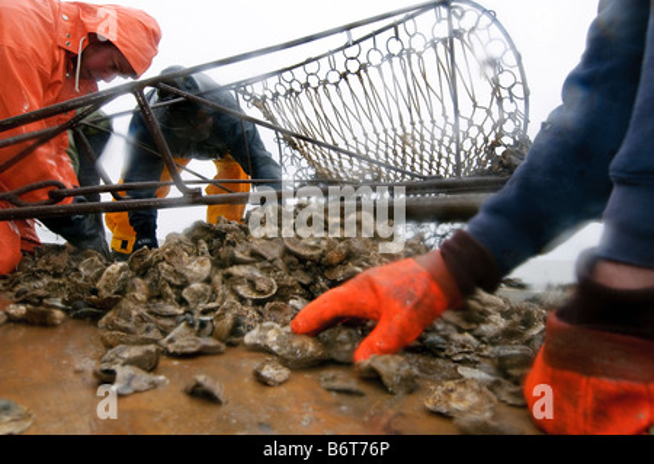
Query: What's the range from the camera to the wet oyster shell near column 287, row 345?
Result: Approximately 24.2 inches.
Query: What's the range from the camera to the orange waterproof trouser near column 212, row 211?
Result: Approximately 73.8 inches.
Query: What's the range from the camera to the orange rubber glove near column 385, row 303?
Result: Approximately 23.4 inches.
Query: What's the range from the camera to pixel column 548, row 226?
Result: Approximately 23.4 inches.
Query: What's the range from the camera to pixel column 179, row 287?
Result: Approximately 30.9 inches.
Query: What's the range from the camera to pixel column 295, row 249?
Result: Approximately 32.6 inches.
